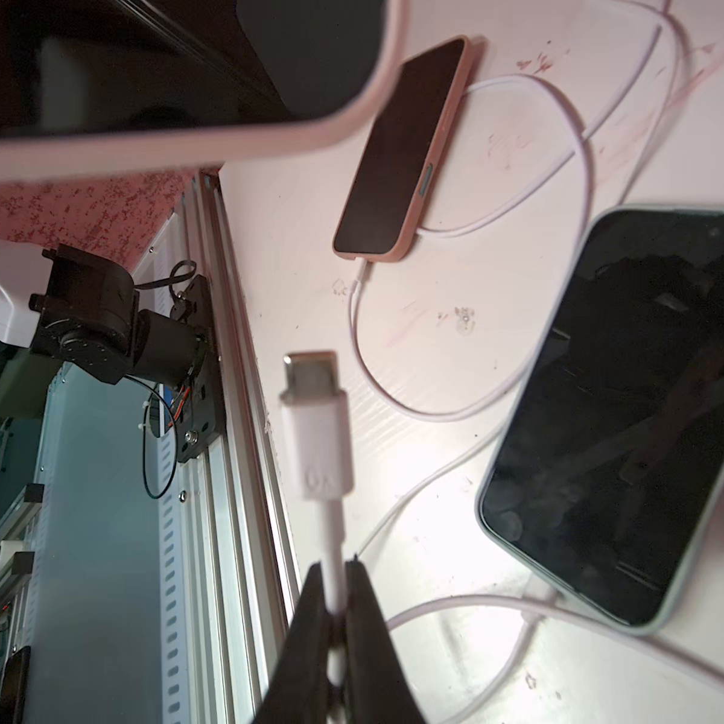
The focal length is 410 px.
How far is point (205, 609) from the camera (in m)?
0.313
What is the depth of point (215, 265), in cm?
47.8
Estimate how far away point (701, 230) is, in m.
0.157
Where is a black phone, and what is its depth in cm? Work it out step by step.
Position in the image: (691, 285)
Edges: (559, 588), (722, 210)
Size in pixels = √((722 − 559)² + (588 − 210)²) = 412 px
Real size ≈ 14.8 cm
Depth = focal length × real size ÷ size in pixels = 410 × 14.8 ÷ 412 = 14.7 cm
